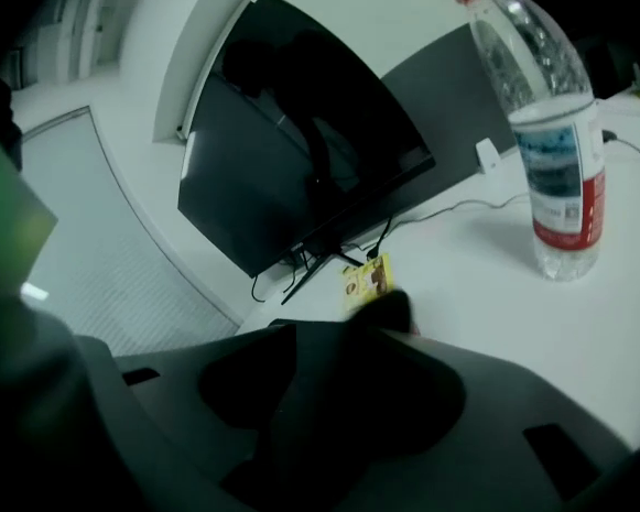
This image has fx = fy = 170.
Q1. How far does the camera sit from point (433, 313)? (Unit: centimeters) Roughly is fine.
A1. 15

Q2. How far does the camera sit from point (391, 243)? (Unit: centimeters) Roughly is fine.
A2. 31

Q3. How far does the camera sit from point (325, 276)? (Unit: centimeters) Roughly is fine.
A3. 43

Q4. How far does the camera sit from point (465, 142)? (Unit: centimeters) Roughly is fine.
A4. 21

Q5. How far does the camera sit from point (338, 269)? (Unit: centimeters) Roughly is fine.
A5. 40

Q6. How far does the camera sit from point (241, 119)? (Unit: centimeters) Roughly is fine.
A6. 21

